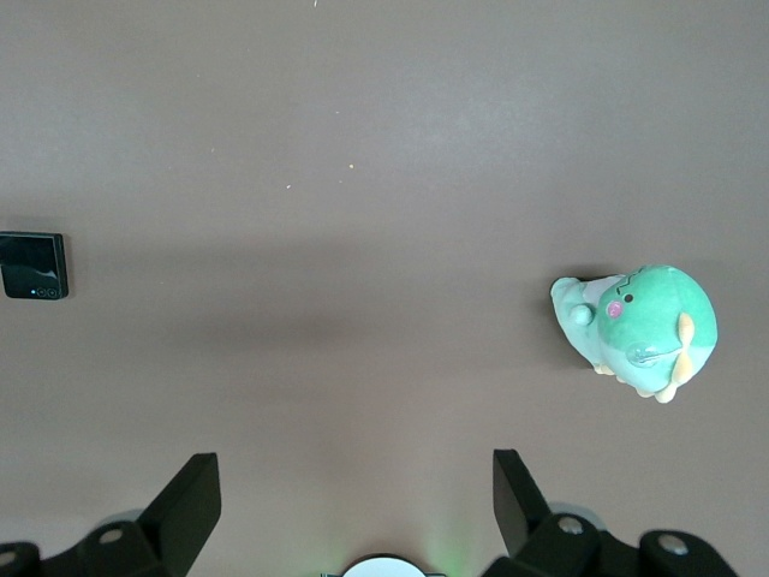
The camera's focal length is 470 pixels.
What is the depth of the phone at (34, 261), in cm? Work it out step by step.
Actual span ≈ 8.3 cm
Edges: (34, 233), (34, 298)
Span in pixels = 298 − 233 = 65 px
Depth = focal length × actual span ÷ span in pixels = 470 × 8.3 ÷ 65 = 60.0 cm
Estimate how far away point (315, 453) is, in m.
0.649
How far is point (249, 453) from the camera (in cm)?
64.9
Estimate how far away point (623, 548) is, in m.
0.103
